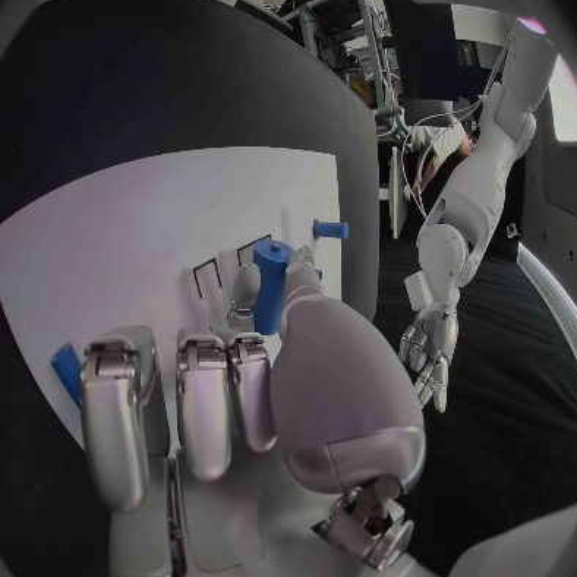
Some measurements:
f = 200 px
**Question:** i need the depth for pixel <161, 207>
Answer in centimeters.
**Answer:** 10.8 centimeters

**Question:** i need the depth for pixel <283, 100>
Answer in centimeters.
**Answer:** 19.5 centimeters

**Question:** i need the depth for pixel <125, 242>
Answer in centimeters.
**Answer:** 9.1 centimeters

**Question:** i need the depth for pixel <223, 317>
Answer in centimeters.
**Answer:** 15.4 centimeters

**Question:** i need the depth for pixel <270, 205>
Answer in centimeters.
**Answer:** 18.9 centimeters

**Question:** i need the depth for pixel <135, 173>
Answer in centimeters.
**Answer:** 9.1 centimeters

**Question:** What's the camera's distance to pixel <207, 150>, in centimeters?
**Answer:** 13.0 centimeters

